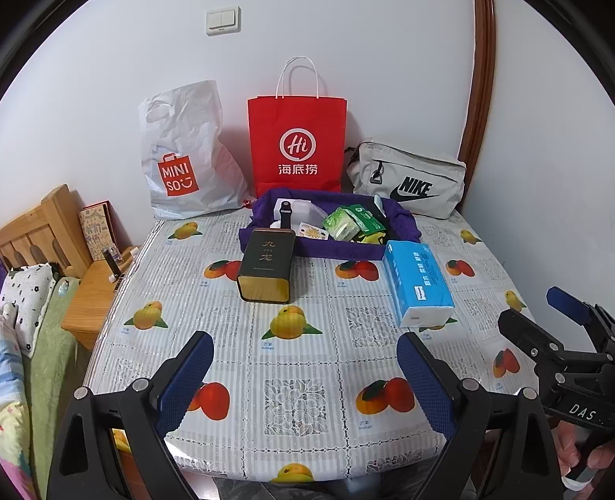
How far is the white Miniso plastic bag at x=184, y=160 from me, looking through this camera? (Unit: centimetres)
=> I'd estimate 43.8 cm.
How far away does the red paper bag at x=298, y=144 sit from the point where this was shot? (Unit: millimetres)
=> It's about 539 mm away.
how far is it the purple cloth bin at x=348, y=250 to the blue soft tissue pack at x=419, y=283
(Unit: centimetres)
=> I'd say 15.5 cm.
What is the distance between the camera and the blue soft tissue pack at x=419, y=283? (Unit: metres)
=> It's about 0.346 m away.
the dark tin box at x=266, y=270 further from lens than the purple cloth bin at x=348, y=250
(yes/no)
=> No.
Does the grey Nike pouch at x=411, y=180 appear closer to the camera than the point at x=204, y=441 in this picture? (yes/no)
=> No.
